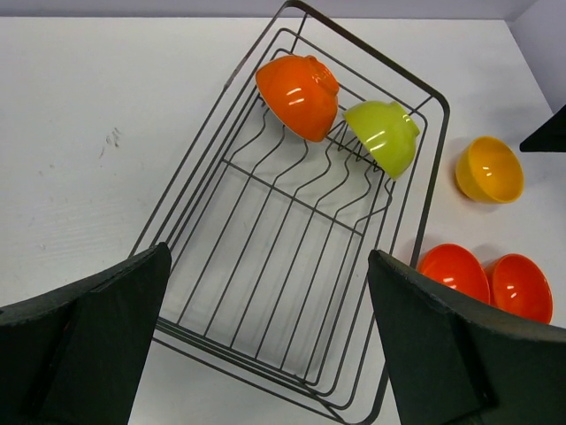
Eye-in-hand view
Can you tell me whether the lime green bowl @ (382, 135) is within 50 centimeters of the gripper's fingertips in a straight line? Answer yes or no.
yes
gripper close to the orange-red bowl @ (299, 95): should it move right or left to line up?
right
